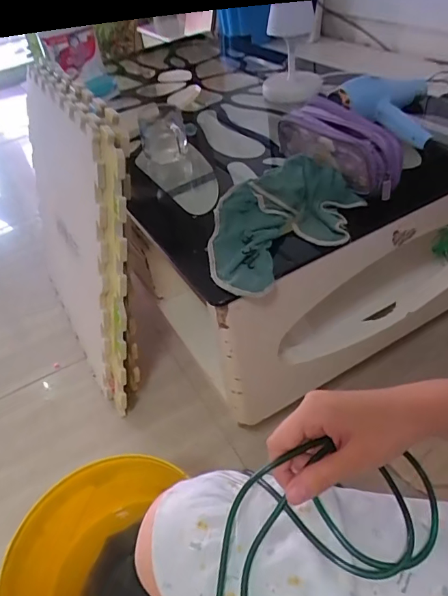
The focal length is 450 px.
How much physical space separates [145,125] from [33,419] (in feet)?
2.202

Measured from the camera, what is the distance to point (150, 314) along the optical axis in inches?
42.48

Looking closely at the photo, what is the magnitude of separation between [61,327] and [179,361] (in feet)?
1.099

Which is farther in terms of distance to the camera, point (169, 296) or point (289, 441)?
point (169, 296)

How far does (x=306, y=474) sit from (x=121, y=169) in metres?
0.489

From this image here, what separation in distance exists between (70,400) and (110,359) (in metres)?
0.198

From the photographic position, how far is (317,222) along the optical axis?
643 millimetres

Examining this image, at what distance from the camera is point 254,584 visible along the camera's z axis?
0.334m

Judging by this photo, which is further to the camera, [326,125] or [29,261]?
[29,261]

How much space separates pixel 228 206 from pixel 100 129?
0.222 metres

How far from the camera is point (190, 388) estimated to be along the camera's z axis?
991mm

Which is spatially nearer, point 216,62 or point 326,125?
point 326,125

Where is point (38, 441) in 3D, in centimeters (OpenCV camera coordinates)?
(-39.0, 30.2, 94.8)

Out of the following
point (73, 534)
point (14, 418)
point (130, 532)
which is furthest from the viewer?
point (14, 418)

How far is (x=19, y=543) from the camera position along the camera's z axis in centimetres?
56.3

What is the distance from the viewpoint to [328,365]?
0.790 m

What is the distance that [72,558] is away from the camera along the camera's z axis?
68.8cm

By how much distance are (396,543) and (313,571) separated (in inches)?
2.66

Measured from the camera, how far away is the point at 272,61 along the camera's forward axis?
1.283 m

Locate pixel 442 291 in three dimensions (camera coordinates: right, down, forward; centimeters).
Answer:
(40.9, -1.2, 84.4)

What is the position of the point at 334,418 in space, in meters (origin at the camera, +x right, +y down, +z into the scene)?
(0.080, 0.087, 0.327)

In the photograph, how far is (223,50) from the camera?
1.504m

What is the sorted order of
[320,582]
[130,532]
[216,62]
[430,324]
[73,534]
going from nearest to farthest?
[320,582]
[73,534]
[130,532]
[430,324]
[216,62]
